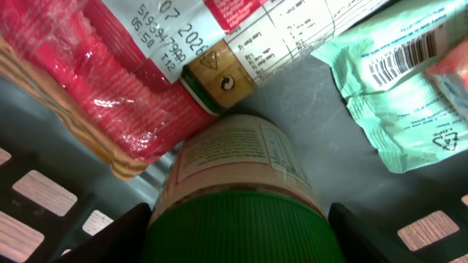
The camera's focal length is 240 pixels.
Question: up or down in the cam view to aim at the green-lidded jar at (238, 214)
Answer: Up, toward the green-lidded jar at (238, 214).

